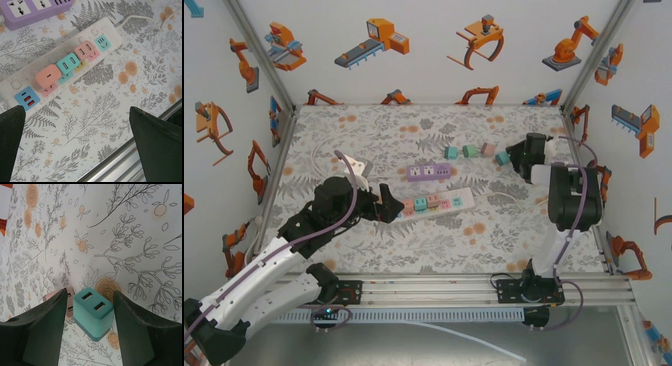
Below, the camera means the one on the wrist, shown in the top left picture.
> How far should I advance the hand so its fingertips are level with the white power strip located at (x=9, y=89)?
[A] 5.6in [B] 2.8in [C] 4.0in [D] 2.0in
C
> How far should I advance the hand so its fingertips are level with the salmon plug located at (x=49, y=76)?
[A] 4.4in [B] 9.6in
A
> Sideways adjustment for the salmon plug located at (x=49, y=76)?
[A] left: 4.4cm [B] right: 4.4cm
A
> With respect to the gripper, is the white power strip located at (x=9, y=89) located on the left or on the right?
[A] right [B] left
B
